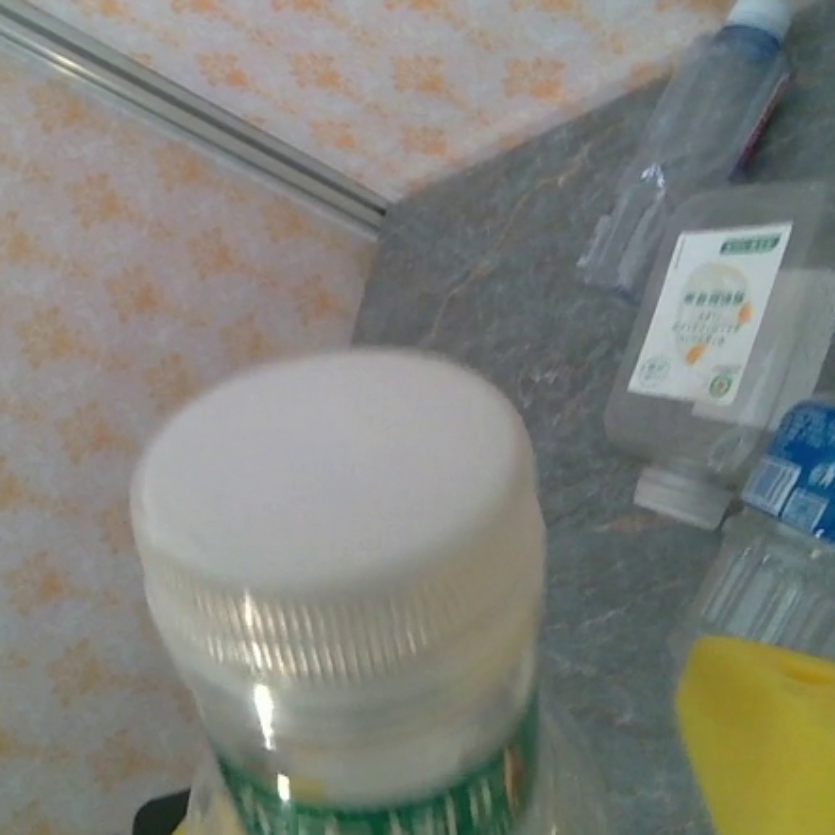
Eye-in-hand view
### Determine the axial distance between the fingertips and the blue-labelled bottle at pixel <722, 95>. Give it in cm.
36.5

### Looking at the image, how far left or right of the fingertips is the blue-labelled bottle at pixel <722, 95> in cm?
right by 21.6

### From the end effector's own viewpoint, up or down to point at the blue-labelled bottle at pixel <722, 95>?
up

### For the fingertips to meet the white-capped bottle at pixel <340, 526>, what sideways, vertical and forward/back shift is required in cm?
right by 0.1 / up by 3.5 / back by 1.8

